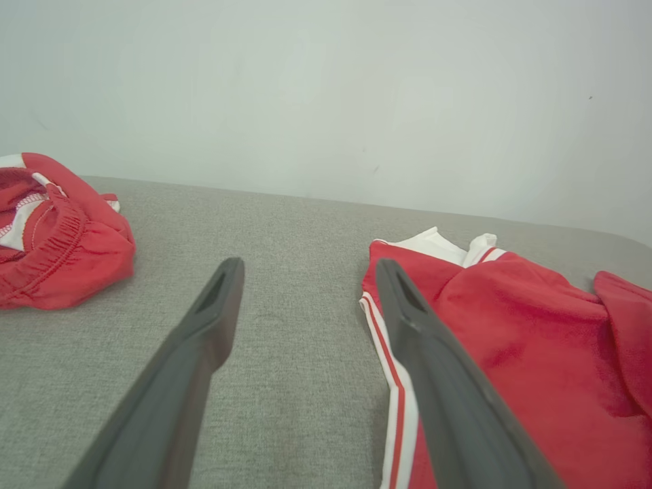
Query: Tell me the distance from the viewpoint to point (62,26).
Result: 0.433 m.
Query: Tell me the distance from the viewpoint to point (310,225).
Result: 0.366 m.
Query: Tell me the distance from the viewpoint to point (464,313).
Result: 0.246 m.
